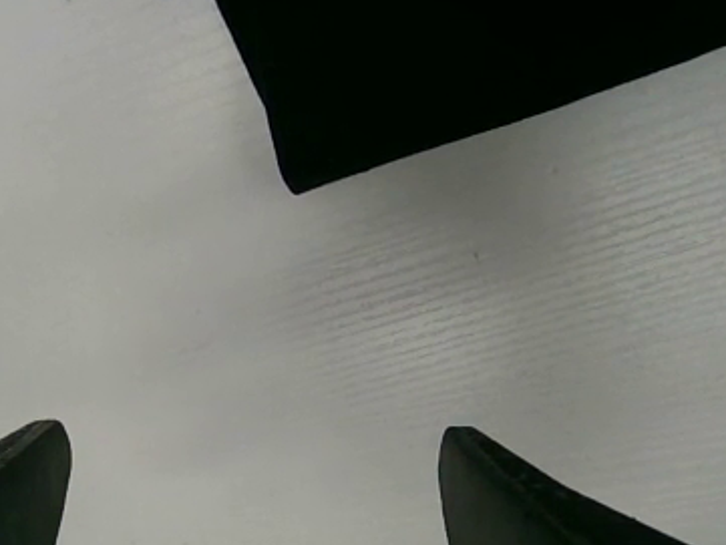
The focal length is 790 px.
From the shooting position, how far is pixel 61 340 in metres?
0.24

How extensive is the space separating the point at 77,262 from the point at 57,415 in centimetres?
5.8

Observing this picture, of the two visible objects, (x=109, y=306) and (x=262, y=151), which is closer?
(x=262, y=151)

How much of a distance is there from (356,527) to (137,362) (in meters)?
0.09

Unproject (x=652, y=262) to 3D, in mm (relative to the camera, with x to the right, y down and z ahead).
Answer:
(72, -2, 205)

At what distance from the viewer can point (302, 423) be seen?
238mm

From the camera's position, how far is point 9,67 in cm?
21.7

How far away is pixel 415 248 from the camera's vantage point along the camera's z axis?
214 mm

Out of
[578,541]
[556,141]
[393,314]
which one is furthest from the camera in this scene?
[393,314]

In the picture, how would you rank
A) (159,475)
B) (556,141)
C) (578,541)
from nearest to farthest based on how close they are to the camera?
(578,541) → (556,141) → (159,475)

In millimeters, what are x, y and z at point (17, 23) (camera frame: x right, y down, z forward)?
(-94, -68, 212)

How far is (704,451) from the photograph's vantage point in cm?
21.8

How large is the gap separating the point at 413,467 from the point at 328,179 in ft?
0.30

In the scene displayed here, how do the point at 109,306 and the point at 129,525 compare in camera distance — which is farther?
the point at 129,525

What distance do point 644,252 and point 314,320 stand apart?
0.290 feet

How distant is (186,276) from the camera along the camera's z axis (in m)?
0.23

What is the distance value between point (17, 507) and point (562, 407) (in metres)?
0.15

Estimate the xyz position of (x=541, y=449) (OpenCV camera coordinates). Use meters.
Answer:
(0.051, 0.051, 0.227)

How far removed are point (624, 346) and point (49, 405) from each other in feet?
0.59

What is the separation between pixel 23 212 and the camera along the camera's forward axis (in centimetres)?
23.1

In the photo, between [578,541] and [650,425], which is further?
[650,425]

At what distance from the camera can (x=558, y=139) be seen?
0.20m

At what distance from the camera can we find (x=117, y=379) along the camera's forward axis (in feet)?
0.80
